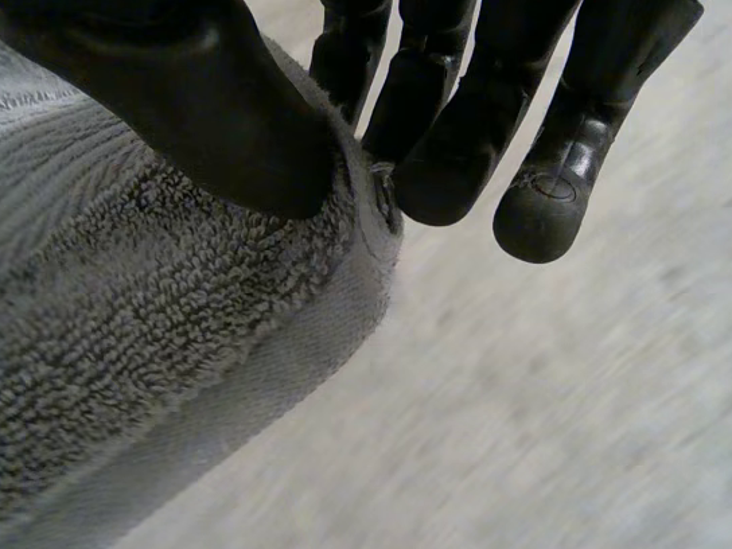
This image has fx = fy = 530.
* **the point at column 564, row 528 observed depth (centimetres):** 53
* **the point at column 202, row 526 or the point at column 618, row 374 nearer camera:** point at column 202, row 526
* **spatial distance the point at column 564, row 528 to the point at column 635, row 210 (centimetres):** 35
